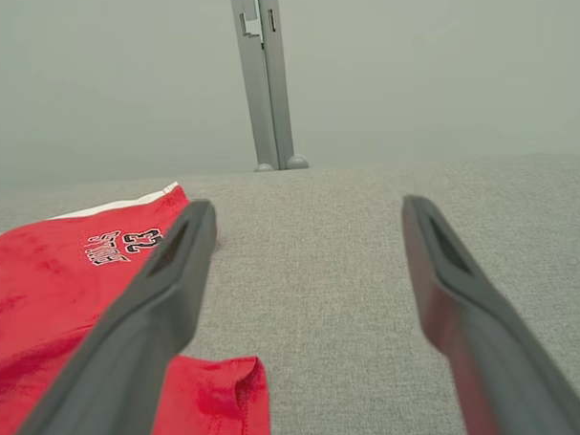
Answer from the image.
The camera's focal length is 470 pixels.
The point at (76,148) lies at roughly 84 centimeters from the camera.
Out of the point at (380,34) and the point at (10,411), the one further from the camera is the point at (380,34).
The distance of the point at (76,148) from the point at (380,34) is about 56 centimeters.
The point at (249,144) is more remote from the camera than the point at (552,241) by 45 centimeters.
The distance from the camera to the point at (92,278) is 35 centimeters.
